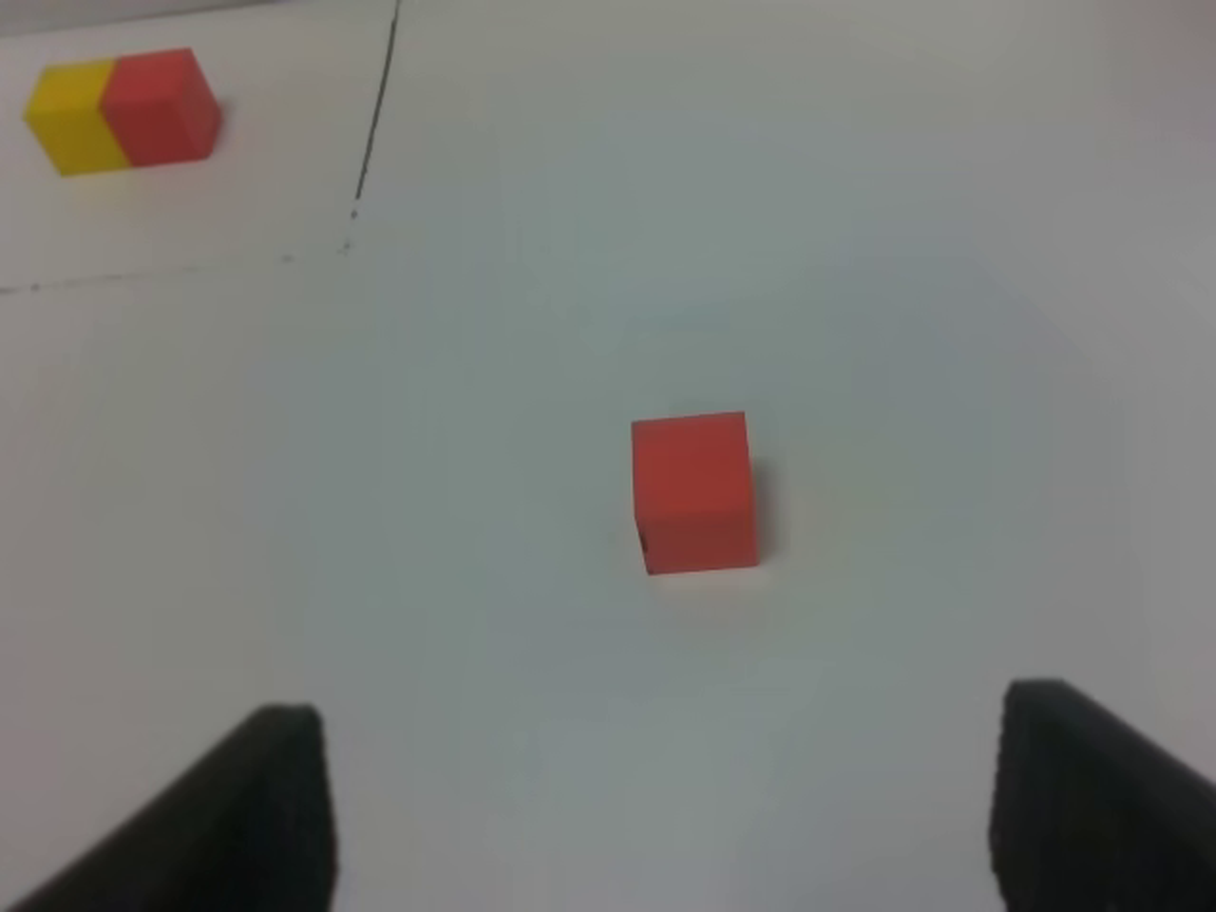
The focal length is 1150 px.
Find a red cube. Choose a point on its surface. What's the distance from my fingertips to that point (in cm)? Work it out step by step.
Where the fingertips would meet: at (636, 745), depth ~ 12.0 cm
Red cube: at (696, 491), depth ~ 36.8 cm
Forward = object depth - fingertip depth = 36.8 - 12.0 = 24.8 cm
Right of the fingertips ~ 2.4 cm
Down from the fingertips ~ -1.9 cm
Straight-line distance = sqrt(forward**2 + right**2 + down**2) = sqrt(24.8**2 + 2.4**2 + (-1.9)**2) = 25.0 cm
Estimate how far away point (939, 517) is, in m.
0.40
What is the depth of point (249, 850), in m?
0.10
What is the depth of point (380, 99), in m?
0.59
